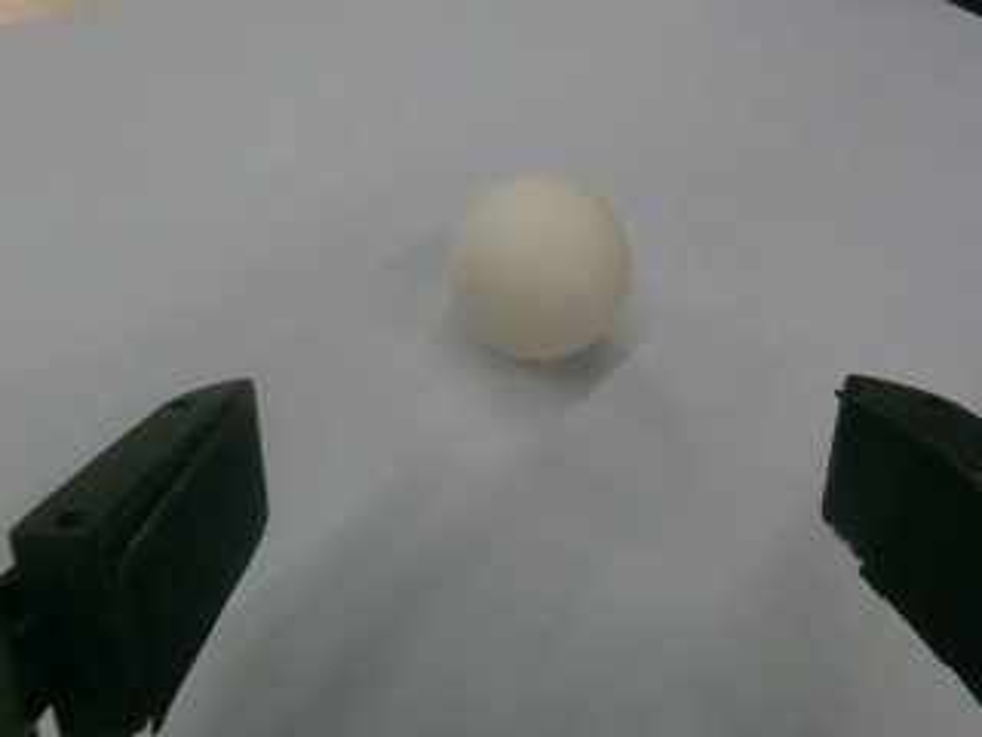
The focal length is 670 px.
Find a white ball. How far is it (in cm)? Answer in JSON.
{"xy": [538, 268], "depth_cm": 13.2}
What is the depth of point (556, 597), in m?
0.128
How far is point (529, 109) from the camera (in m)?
0.218
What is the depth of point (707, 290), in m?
0.179
